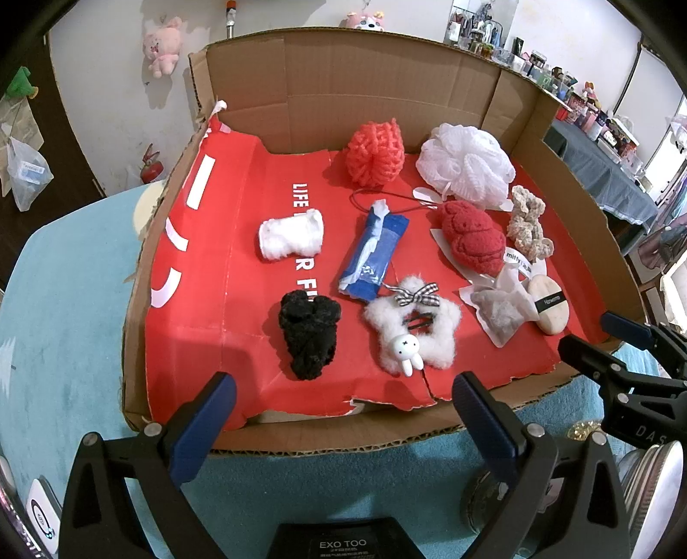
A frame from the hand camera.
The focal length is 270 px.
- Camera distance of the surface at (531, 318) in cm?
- 15.4 cm
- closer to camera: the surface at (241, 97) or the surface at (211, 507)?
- The surface at (211, 507)
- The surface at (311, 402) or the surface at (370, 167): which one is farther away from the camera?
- The surface at (370, 167)
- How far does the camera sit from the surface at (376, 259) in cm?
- 17.0 cm
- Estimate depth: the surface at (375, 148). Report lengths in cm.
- 18.2 cm
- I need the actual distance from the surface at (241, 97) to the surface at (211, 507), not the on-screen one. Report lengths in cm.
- 31.3 cm
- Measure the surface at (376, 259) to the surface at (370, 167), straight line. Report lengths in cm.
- 8.7 cm
